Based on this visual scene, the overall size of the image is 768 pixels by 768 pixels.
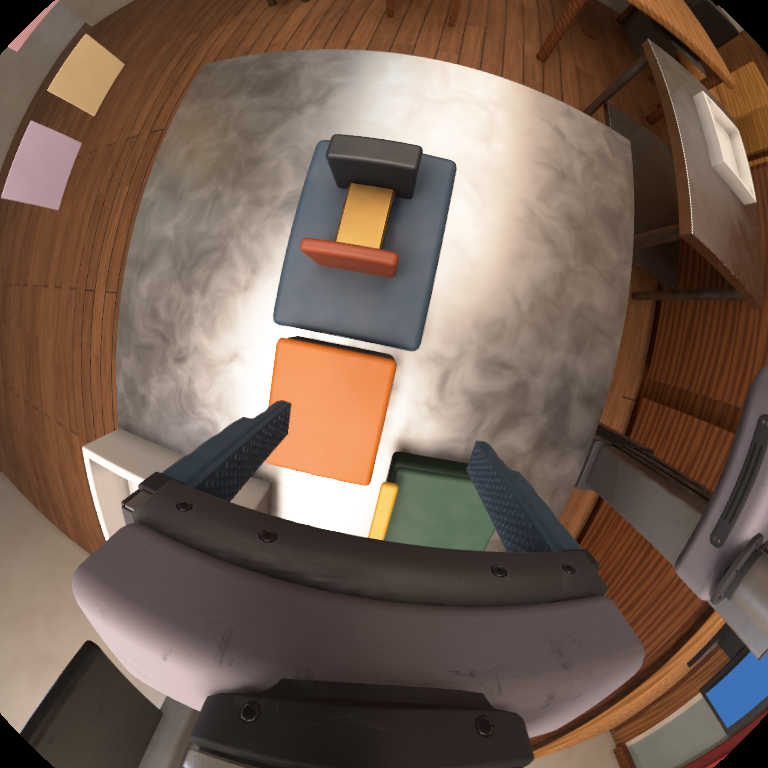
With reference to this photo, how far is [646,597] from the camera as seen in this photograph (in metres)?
0.711

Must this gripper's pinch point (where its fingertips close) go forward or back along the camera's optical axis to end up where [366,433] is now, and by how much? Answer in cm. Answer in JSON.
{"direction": "forward", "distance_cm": 12.1}

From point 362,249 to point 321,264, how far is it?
0.081 meters

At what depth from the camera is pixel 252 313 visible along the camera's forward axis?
14.30 inches

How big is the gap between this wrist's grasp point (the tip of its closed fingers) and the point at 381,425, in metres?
0.120

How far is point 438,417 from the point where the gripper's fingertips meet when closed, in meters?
0.197

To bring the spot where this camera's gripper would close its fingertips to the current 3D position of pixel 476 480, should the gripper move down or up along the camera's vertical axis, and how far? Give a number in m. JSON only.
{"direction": "down", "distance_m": 0.025}

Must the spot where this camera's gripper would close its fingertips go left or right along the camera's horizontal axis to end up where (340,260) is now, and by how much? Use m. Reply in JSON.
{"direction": "left", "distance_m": 0.039}

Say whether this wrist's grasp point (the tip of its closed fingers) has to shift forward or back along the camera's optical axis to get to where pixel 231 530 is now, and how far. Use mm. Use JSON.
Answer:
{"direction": "back", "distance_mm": 144}

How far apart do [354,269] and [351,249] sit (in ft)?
0.202

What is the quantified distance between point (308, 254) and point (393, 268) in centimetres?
8.0

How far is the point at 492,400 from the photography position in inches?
15.07

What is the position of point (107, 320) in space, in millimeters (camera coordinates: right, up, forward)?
(-1559, 358, 1192)

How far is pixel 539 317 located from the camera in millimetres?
360

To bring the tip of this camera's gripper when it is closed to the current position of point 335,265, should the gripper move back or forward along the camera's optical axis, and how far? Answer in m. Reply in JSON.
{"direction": "forward", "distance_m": 0.095}

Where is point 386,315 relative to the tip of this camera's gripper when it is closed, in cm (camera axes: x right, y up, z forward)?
(0.5, 11.4, 12.9)

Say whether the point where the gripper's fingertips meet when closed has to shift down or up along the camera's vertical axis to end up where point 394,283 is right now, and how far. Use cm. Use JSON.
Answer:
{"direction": "up", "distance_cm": 14.9}

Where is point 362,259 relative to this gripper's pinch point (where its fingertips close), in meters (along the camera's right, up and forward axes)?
(-0.017, 0.145, 0.043)

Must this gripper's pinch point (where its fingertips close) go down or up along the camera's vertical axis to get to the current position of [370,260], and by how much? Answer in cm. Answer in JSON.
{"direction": "up", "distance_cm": 14.4}

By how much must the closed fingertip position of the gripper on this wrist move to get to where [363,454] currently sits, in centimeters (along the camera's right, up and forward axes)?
(-2.1, -4.1, 12.6)
